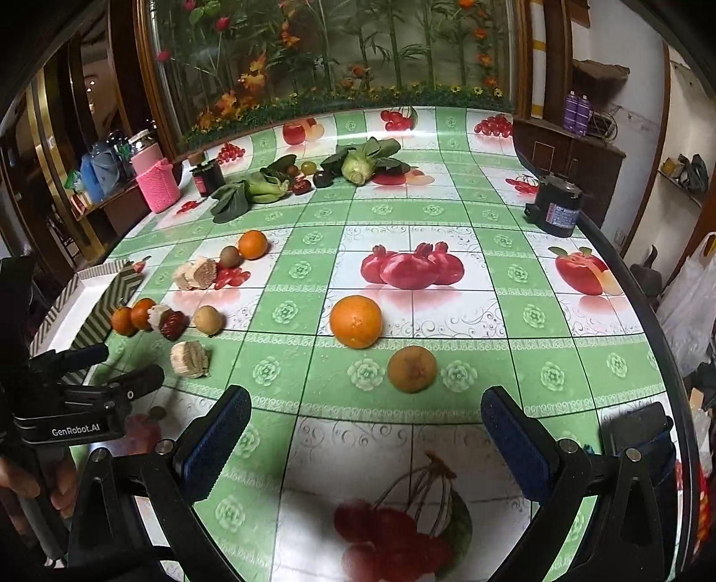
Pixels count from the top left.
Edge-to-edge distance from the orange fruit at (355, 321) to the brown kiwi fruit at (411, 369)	0.016 m
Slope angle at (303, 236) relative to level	0 degrees
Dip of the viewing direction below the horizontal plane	45 degrees
